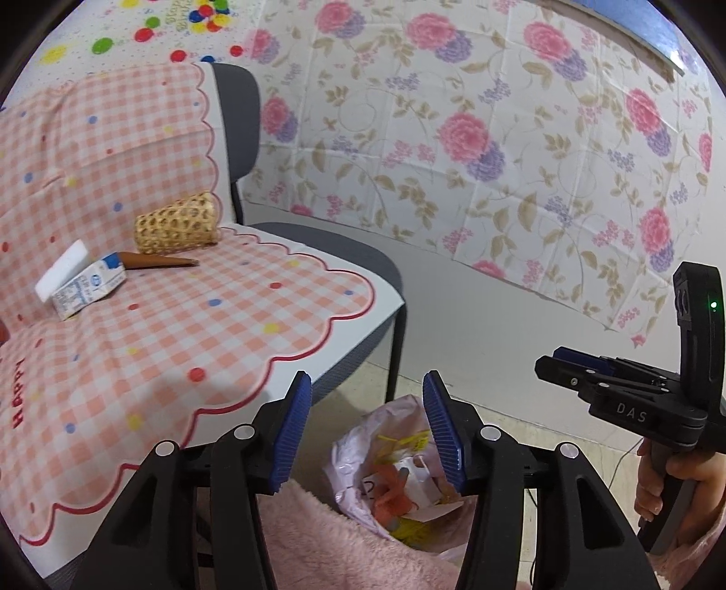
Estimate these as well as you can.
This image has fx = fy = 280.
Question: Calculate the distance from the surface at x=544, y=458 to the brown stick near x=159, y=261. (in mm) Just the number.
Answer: 434

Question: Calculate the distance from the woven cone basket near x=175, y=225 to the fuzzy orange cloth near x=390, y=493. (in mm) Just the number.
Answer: 545

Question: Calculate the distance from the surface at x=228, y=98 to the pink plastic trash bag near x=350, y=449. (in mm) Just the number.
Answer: 624

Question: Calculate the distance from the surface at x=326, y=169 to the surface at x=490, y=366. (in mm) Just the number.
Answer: 662

